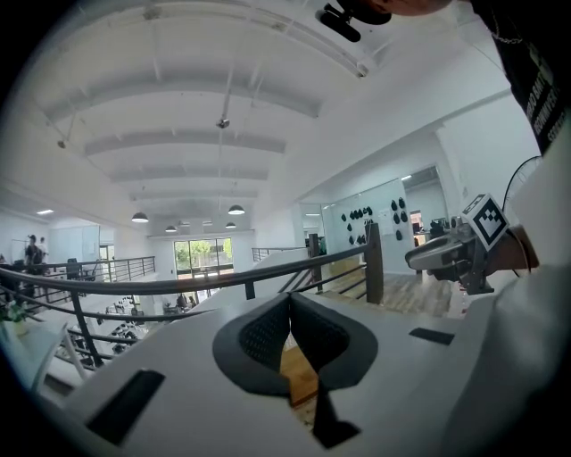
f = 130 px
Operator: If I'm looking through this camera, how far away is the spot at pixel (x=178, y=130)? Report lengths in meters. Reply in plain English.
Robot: Estimated at 2.15 m.
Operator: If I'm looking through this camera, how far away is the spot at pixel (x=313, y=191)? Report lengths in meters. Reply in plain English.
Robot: Estimated at 2.93 m.
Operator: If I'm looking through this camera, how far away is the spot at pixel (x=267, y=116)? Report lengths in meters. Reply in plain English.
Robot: Estimated at 2.35 m.
